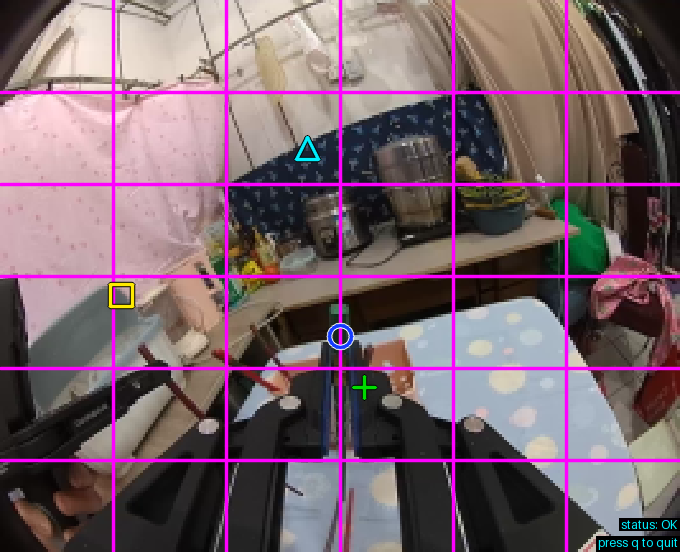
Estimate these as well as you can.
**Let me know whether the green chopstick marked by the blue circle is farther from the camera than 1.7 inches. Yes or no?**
Yes

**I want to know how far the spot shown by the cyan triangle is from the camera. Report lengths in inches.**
44.7 inches

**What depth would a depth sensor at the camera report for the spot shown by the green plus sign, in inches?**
3.3 inches

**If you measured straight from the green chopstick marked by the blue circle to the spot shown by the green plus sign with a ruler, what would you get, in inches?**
1.0 inches

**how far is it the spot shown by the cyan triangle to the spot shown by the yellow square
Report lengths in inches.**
40.0 inches

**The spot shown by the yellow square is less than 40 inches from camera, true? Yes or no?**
Yes

